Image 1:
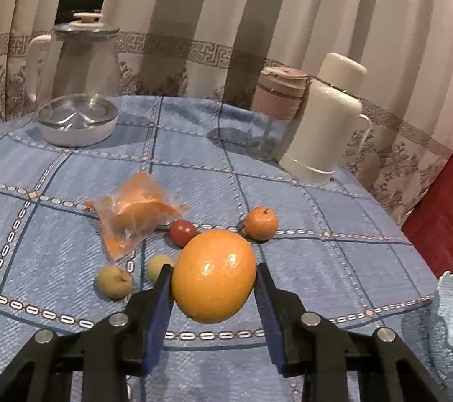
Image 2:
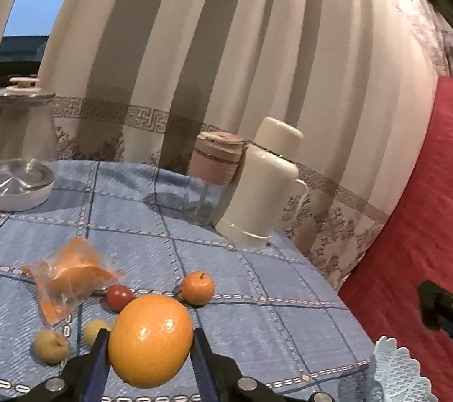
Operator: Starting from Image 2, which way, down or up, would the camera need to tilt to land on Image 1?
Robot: down
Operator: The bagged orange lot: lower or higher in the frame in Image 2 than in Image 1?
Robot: lower
